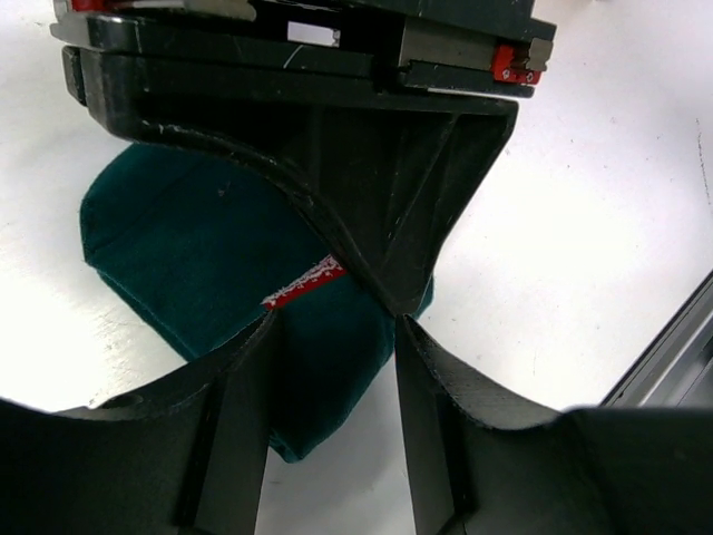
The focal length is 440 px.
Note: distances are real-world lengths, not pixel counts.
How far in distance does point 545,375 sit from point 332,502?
12.1 cm

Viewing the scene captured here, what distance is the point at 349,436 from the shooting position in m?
0.17

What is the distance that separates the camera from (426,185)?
124 mm

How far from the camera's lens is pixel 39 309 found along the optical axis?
0.481ft

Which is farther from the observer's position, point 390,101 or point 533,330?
point 533,330

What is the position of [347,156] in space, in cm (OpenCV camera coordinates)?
(-0.2, -2.6, 10.1)

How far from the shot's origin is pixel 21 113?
0.16 m

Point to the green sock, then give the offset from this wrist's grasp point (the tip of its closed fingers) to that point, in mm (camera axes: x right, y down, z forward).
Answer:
[202,245], offset (-51, -27, 13)

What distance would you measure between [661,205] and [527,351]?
6.23 inches

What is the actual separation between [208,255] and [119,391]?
5.6 cm

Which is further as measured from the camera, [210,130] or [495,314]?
[495,314]

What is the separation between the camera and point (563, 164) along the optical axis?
0.26 metres

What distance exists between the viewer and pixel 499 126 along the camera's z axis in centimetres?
11.9

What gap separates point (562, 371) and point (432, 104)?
177 millimetres

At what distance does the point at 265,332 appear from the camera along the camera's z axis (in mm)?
122

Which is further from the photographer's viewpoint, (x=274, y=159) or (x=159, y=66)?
(x=274, y=159)

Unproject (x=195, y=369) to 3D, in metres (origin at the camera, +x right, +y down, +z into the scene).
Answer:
(-0.034, 0.021, 0.094)

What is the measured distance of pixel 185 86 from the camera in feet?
0.21
